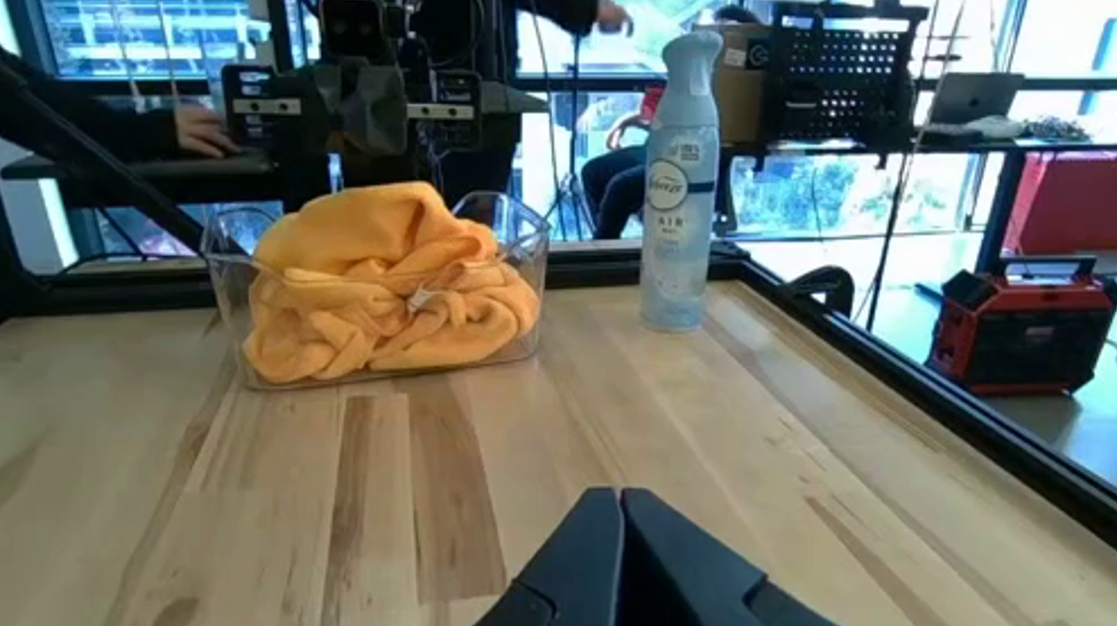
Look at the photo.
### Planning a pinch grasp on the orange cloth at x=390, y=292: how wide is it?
179 millimetres

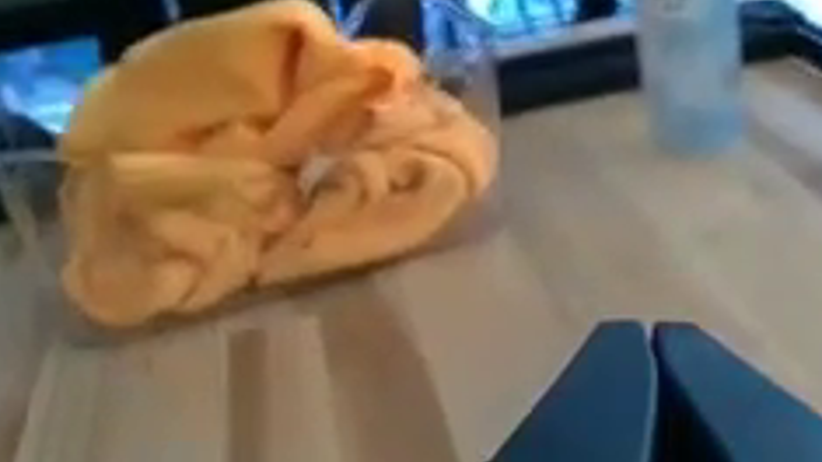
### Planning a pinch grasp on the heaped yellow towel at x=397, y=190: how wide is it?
57 millimetres

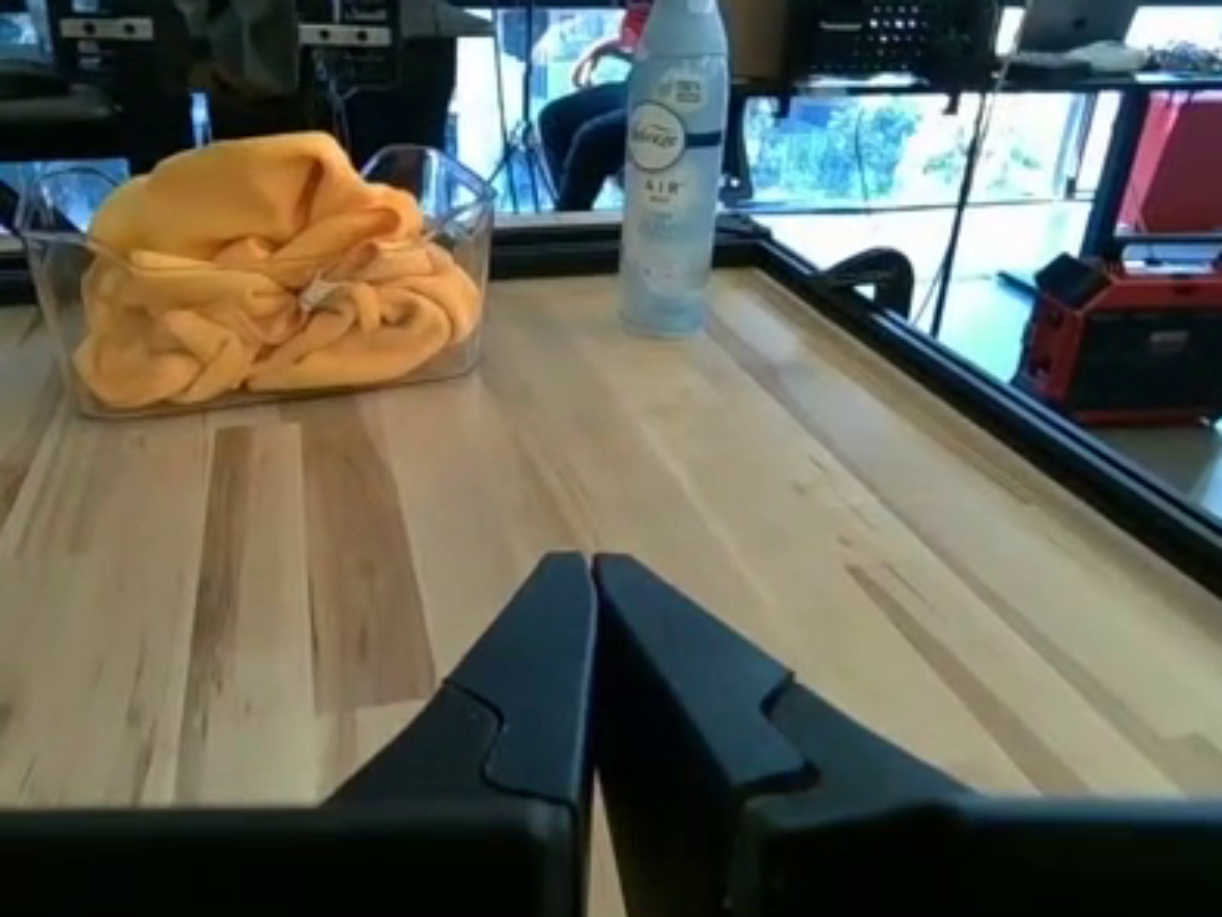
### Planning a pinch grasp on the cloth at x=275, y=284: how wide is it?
129 millimetres

